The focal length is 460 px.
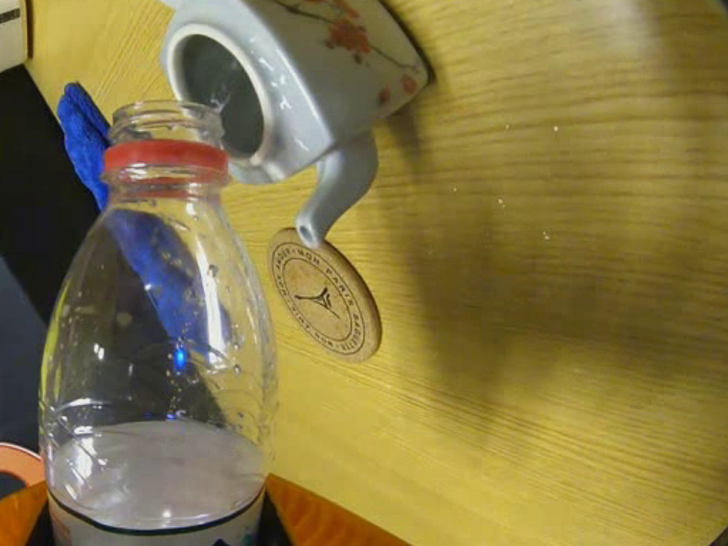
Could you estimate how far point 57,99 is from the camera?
415 millimetres

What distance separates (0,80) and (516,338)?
0.640 meters

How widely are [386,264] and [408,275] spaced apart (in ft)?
0.043

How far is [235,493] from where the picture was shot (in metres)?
0.092

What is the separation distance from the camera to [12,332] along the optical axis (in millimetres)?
459

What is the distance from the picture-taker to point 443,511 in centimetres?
28.6

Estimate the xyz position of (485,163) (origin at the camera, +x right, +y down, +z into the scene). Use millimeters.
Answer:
(43, -40, 147)

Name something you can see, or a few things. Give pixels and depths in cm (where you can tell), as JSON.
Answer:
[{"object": "round wooden coaster", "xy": [325, 294]}, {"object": "clear water bottle", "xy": [158, 344]}, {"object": "lidless teapot", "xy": [298, 66], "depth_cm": 9.3}]

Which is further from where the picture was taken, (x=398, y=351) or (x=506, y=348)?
(x=398, y=351)

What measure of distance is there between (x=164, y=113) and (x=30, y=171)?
1.733ft

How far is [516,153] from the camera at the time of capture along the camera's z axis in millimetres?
137

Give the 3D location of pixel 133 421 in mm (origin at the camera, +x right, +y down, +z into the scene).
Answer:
(-45, 35, 80)

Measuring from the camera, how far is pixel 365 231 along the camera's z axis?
0.212m

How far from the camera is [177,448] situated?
0.084 meters

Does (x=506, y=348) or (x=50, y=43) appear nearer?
(x=506, y=348)

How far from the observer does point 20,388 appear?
47.1 cm

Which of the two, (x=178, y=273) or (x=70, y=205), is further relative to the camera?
(x=70, y=205)

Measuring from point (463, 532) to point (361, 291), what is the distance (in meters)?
0.214
